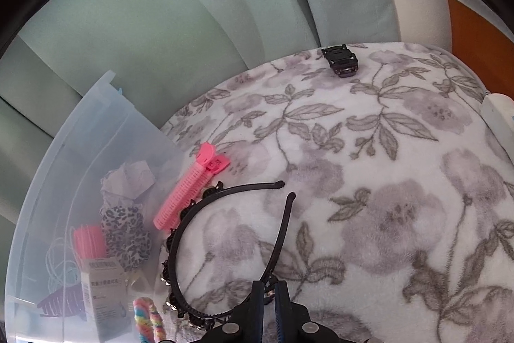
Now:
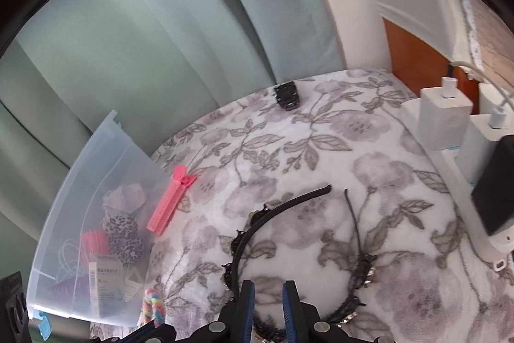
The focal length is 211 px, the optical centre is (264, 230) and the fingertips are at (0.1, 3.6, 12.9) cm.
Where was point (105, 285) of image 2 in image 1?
[103, 301]
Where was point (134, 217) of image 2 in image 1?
[138, 205]
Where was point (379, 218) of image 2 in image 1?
[476, 242]
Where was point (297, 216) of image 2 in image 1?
[379, 226]
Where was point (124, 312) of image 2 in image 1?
[129, 331]
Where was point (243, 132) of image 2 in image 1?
[283, 99]
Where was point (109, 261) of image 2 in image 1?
[106, 268]
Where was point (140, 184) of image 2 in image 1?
[146, 162]
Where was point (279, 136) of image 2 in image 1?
[337, 107]
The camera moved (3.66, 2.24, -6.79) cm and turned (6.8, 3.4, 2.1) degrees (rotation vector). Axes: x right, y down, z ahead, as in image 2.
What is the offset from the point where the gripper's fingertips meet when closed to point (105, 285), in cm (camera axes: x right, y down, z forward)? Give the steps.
Same point in image 1: (103, 301)
Lens distortion: too large to triangulate
Depth by eye ≈ 19.6 cm
Right of the camera ≈ -19.4 cm
Down from the camera ≈ 6.6 cm
Offset = (right, down, depth) − fingertips = (-19.4, 6.6, 19.6) − (0.1, 3.6, 12.9) = (-19.5, 3.0, 6.7) cm
Would closing now pinch that exact spot? no
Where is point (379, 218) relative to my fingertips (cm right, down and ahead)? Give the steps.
Same point in image 1: (476, 242)
Lens distortion: too large to triangulate
Depth by eye ≈ 15.7 cm
Right of the camera ≈ 9.5 cm
Down from the camera ≈ -1.0 cm
Offset = (right, down, depth) − fingertips = (9.5, -1.0, 15.7) − (0.1, 3.6, 12.9) = (9.4, -4.6, 2.8) cm
Would closing now pinch that exact spot? no
